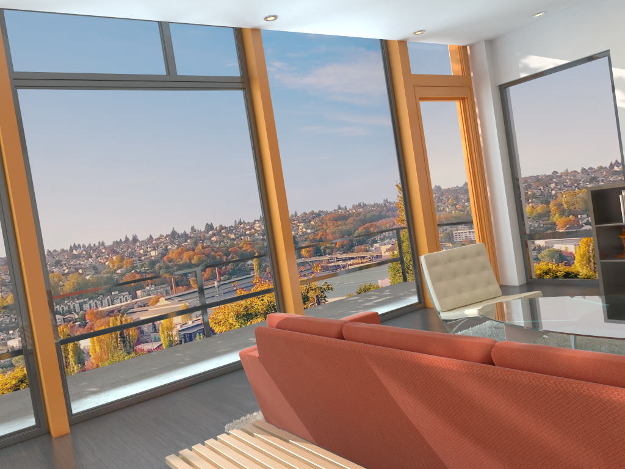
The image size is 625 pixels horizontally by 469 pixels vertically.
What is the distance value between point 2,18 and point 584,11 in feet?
18.6

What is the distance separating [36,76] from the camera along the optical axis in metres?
4.18

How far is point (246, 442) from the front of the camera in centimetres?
249

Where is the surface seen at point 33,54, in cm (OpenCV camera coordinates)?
(-217, -136, 421)

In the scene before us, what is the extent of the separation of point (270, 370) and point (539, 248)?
5.12 meters

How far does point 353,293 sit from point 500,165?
266 cm

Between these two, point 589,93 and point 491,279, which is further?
point 589,93

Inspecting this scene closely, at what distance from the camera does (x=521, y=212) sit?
6.97 metres

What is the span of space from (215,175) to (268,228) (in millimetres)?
729

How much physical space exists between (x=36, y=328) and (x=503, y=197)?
5.48 meters

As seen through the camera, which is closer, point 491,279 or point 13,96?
point 13,96

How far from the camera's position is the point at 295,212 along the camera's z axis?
5529mm

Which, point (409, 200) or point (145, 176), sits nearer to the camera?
point (145, 176)

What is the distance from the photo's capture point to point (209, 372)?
487 centimetres

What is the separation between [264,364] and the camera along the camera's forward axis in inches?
112

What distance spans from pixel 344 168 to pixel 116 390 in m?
3.17

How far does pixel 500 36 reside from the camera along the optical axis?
6.77 meters

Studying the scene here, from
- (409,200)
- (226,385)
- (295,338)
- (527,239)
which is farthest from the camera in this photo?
(527,239)

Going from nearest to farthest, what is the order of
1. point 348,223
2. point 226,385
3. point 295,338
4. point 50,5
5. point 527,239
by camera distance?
point 295,338
point 50,5
point 226,385
point 348,223
point 527,239

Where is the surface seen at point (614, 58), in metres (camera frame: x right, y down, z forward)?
(3.21, -1.82, 5.75)

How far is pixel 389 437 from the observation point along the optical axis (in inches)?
85.3

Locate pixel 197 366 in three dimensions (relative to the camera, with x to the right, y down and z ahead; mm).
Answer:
(-1026, 1215, 4827)

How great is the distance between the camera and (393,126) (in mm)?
6401
